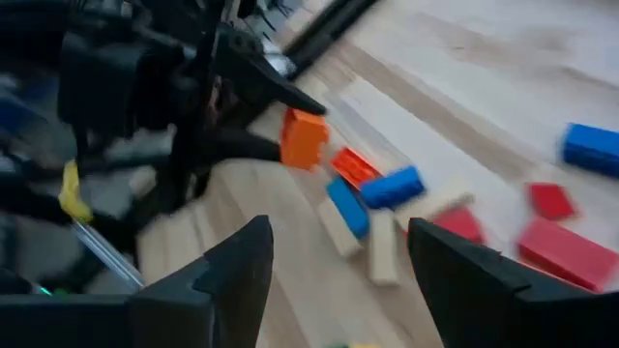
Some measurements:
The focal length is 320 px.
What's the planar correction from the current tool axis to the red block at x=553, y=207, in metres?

right by 0.192 m / down by 0.062 m

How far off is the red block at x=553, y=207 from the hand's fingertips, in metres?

about 0.248 m

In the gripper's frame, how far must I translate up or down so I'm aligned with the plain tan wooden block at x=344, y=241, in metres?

down by 0.137 m

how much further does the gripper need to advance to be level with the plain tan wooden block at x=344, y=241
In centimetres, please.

about 21.2 cm

